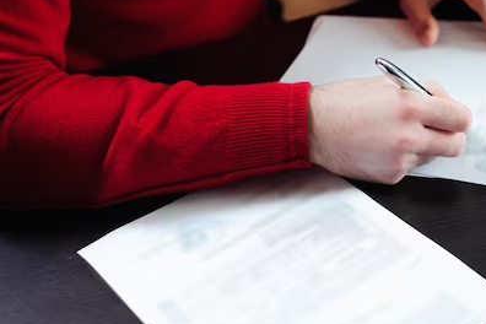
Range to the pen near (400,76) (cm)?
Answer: Around 95.3 cm
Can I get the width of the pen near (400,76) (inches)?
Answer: Around 0.4 in
